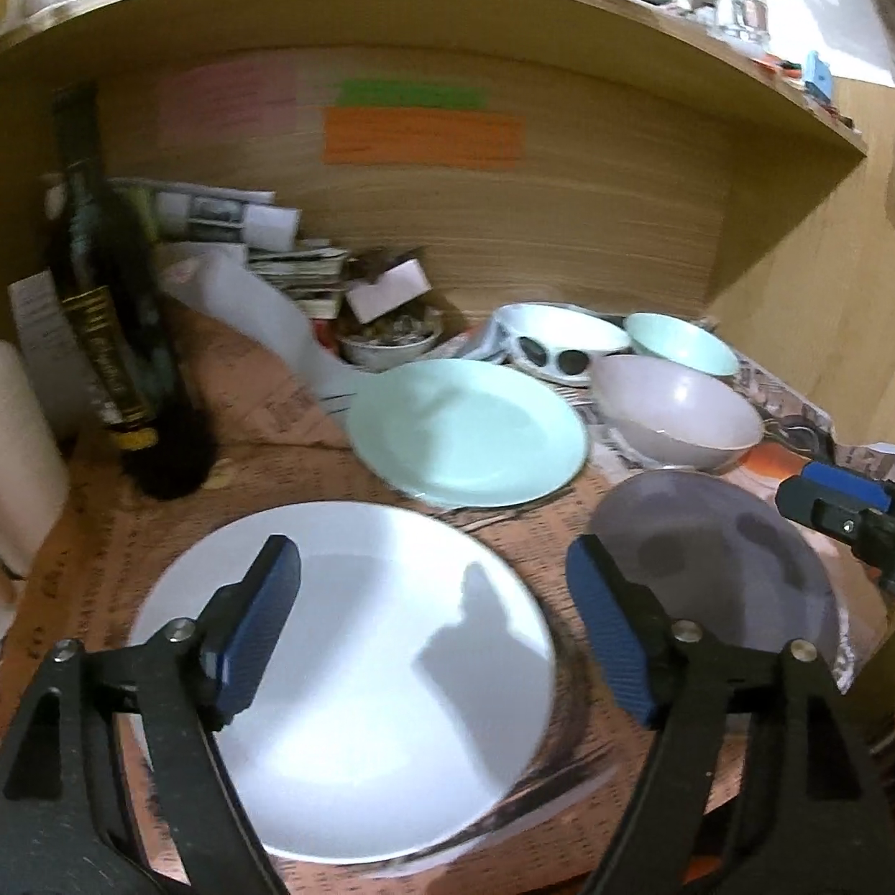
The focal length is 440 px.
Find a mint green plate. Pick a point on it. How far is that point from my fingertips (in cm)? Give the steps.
Where the fingertips would meet: pixel (433, 540), depth ≈ 13.1 cm
Mint green plate: pixel (456, 432), depth ≈ 35.2 cm
Forward = object depth - fingertip depth = 35.2 - 13.1 = 22.1 cm
Right of the fingertips ≈ 1.8 cm
Down from the fingertips ≈ -2.9 cm
Straight-line distance = √(forward² + right² + down²) = √(22.1² + 1.8² + (-2.9)²) = 22.4 cm
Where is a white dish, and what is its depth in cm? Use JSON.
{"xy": [535, 351], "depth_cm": 39.9}
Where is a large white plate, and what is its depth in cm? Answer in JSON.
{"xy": [400, 708], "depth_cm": 17.0}
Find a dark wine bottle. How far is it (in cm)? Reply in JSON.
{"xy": [101, 247], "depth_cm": 18.5}
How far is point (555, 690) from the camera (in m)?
0.18
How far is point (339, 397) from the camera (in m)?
0.37
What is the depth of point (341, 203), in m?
0.40
